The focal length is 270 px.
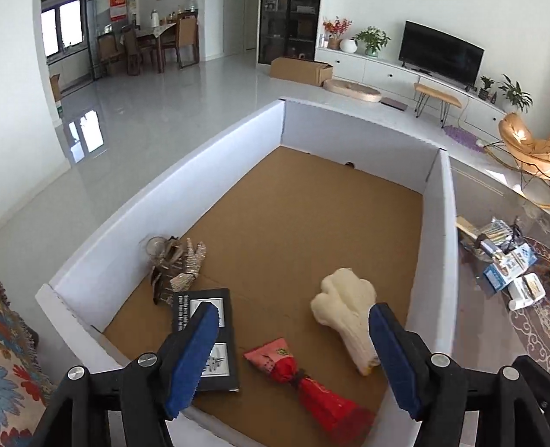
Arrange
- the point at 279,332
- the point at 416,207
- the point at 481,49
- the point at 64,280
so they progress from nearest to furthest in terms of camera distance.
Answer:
the point at 64,280 < the point at 279,332 < the point at 416,207 < the point at 481,49

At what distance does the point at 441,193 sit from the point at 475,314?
169mm

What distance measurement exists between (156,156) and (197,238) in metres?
1.524

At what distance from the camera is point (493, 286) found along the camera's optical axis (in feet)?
0.952

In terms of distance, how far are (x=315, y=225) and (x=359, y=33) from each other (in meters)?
3.047

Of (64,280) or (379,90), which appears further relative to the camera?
(379,90)

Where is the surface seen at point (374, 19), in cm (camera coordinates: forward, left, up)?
(213.3, -104.0, 227.0)

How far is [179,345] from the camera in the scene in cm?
8.1

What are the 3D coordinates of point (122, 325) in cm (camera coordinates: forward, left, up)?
(24.0, 16.7, -10.8)

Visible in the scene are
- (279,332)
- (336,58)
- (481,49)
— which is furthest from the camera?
(336,58)

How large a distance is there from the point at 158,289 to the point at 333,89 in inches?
106.15

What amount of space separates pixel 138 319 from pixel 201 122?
6.441 feet

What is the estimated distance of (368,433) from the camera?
6.67 inches

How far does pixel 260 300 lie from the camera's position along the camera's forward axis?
0.277 meters

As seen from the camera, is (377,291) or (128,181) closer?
(377,291)

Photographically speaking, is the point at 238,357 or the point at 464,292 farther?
the point at 464,292

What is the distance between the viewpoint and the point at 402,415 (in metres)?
0.133

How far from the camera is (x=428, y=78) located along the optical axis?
210.6cm

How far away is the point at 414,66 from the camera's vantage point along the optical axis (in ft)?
7.294

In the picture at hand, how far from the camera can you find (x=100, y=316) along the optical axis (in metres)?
0.225

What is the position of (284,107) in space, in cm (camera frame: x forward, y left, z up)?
(45.9, -1.4, 21.4)

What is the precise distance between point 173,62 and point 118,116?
2105 millimetres

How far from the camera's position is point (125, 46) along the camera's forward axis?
3124mm
